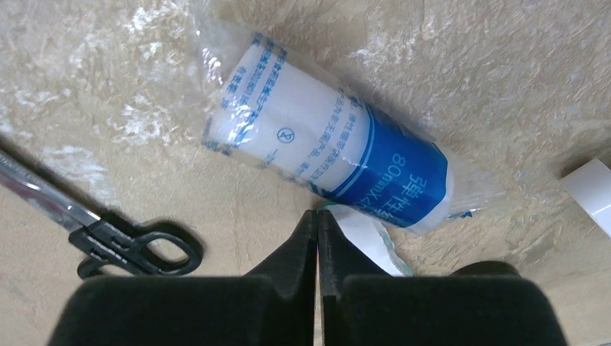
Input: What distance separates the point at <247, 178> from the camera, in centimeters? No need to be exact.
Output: 14 cm
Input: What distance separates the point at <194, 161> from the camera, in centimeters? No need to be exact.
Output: 14 cm
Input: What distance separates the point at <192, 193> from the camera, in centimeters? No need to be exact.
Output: 14 cm
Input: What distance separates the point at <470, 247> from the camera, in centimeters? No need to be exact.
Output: 17 cm
